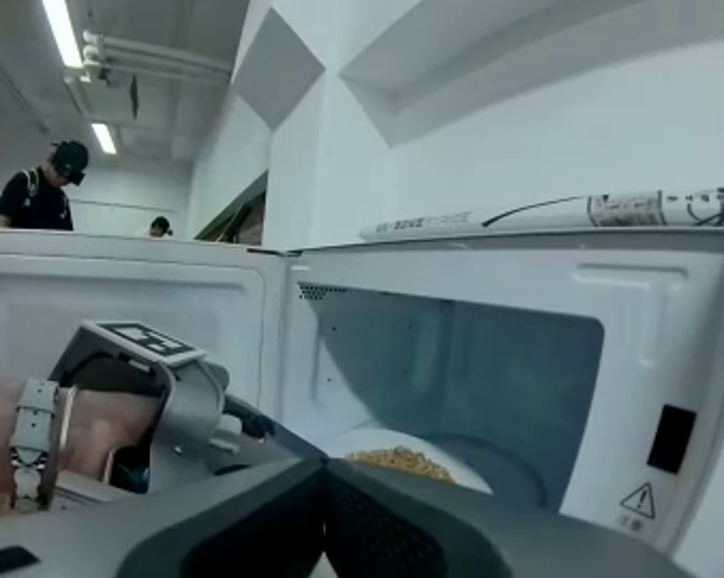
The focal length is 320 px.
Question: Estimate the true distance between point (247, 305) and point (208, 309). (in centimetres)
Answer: Just about 4 centimetres.

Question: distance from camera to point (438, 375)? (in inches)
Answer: About 19 inches from the camera.

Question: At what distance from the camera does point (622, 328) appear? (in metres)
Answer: 0.10 metres or so.

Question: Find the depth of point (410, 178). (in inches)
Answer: I'd estimate 29 inches.

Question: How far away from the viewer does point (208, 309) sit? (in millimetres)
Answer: Its depth is about 304 millimetres.

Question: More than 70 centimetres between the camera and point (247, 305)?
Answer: No.

